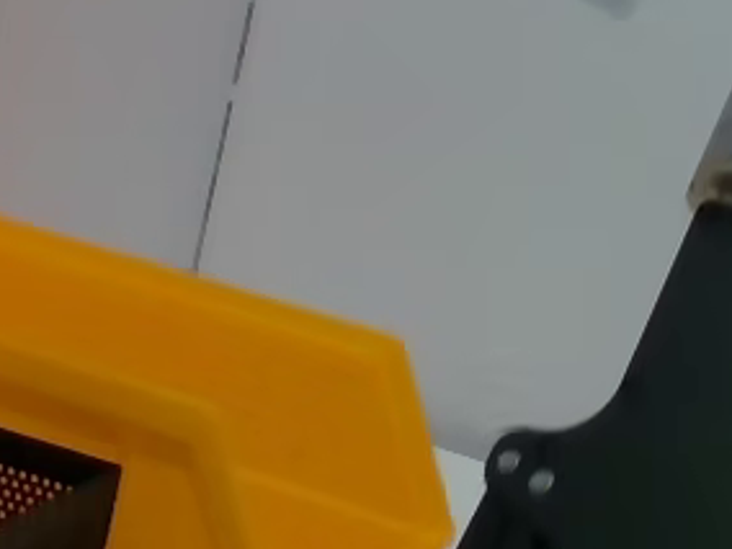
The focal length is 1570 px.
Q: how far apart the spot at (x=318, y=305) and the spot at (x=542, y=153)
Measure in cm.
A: 15.7 centimetres
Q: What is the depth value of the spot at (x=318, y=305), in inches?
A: 35.4 inches
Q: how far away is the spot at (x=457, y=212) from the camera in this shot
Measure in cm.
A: 87.0 centimetres
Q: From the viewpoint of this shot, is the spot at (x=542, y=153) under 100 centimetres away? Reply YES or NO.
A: YES
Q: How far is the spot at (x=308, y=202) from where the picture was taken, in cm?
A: 89.5 centimetres
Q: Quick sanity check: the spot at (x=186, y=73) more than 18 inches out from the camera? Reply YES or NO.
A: YES
